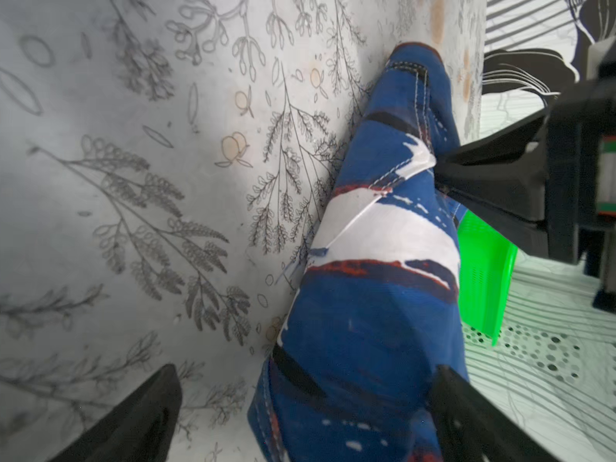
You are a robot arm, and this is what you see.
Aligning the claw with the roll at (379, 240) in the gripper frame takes 0.03 meters right and 0.03 meters up.
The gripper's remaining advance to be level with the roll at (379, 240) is 0.05 meters.
